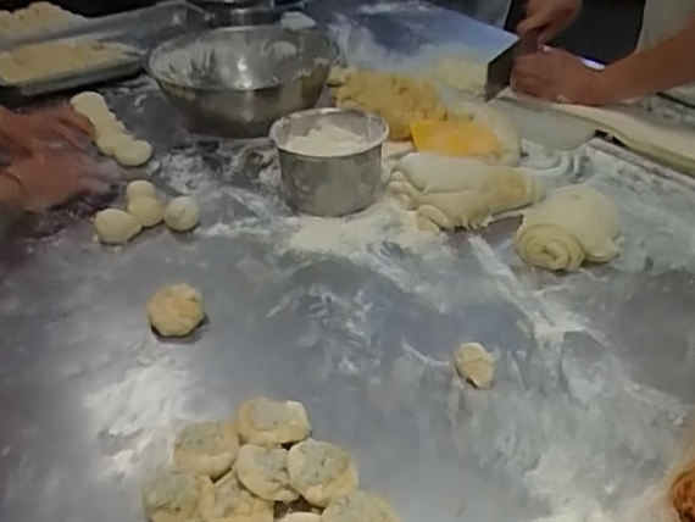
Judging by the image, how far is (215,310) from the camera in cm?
76.2

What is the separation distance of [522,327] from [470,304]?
2.45 inches

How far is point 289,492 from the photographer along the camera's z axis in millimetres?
519

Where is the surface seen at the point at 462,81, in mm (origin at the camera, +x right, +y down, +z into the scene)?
(198, -309, 1180)

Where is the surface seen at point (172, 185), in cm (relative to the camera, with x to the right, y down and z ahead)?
(-24.7, -10.6, 97.3)

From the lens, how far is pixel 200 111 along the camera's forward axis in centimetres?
106.8

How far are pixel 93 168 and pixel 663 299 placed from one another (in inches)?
29.63

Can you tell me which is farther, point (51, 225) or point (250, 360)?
point (51, 225)

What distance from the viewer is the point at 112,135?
3.514 ft

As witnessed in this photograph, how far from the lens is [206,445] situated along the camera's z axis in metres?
0.566

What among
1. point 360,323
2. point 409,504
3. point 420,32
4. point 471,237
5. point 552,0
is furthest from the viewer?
point 420,32

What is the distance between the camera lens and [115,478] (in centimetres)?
55.5

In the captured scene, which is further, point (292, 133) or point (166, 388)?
point (292, 133)

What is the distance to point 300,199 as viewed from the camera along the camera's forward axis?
2.911 ft

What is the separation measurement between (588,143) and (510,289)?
430mm

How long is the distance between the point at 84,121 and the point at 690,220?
34.28 inches

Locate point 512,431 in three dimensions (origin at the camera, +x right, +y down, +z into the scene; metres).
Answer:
(0.144, 0.148, 0.598)

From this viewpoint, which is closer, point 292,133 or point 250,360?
point 250,360

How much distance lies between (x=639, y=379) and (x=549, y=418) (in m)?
0.111

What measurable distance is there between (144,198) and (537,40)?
0.805 meters

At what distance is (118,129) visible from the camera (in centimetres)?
108.8

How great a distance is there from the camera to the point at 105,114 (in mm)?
1162

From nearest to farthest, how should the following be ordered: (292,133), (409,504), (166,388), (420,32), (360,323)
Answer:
(409,504)
(166,388)
(360,323)
(292,133)
(420,32)
